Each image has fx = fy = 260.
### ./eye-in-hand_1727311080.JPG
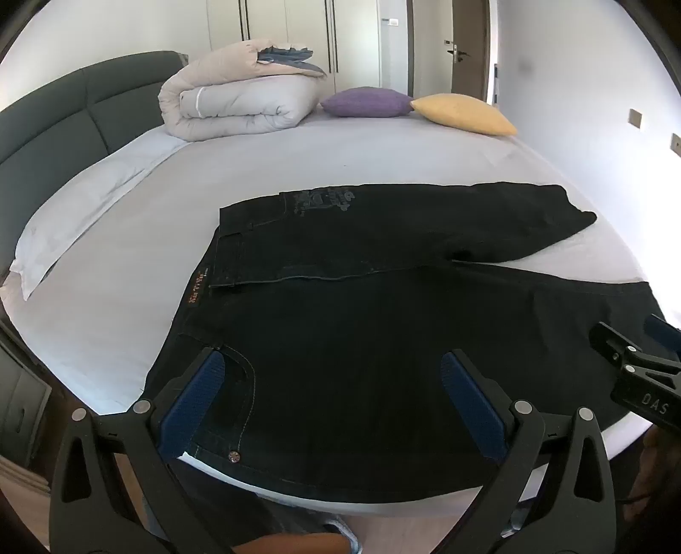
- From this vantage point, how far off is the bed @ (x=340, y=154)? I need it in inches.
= 27.9
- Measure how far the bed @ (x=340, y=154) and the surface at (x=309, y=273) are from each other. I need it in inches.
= 19.8
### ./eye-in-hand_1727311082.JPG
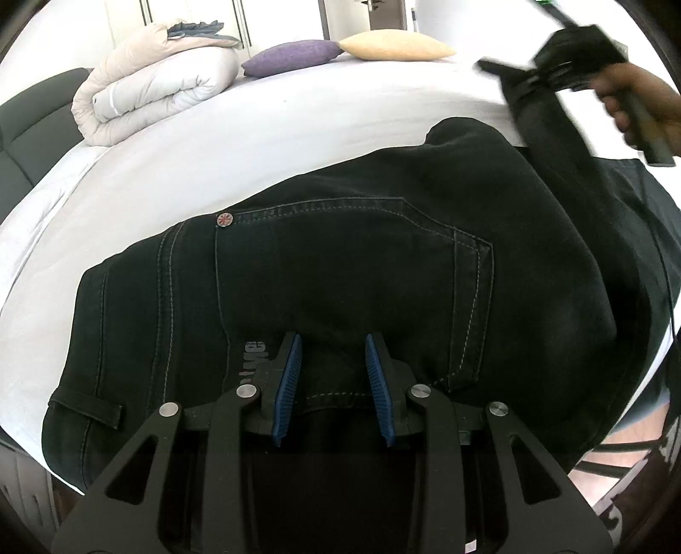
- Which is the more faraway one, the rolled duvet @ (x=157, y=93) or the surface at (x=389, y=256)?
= rolled duvet @ (x=157, y=93)
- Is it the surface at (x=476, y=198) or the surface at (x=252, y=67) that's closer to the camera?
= surface at (x=476, y=198)
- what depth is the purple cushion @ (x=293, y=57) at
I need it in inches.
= 32.8
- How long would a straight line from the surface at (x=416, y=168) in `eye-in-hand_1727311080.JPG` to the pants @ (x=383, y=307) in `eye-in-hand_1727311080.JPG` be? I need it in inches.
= 18.1
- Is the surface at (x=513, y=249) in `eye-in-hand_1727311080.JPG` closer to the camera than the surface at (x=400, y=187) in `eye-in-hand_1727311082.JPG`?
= No.
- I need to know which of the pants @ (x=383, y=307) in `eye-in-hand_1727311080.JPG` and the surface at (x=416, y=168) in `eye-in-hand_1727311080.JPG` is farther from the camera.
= surface at (x=416, y=168) in `eye-in-hand_1727311080.JPG`
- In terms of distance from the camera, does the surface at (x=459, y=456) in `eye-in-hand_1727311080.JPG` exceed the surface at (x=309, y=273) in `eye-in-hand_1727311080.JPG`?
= No.
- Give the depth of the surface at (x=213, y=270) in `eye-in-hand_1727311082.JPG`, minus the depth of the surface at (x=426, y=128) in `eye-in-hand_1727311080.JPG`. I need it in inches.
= -30.2
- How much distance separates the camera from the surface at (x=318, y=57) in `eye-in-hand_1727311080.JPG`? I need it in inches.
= 75.1
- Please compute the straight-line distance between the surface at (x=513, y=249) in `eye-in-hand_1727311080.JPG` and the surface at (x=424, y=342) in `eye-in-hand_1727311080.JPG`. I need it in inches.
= 9.7
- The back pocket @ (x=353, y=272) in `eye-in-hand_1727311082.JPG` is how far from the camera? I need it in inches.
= 5.1
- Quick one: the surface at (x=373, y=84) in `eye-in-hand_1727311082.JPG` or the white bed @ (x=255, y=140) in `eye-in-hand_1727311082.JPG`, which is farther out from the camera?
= surface at (x=373, y=84) in `eye-in-hand_1727311082.JPG`
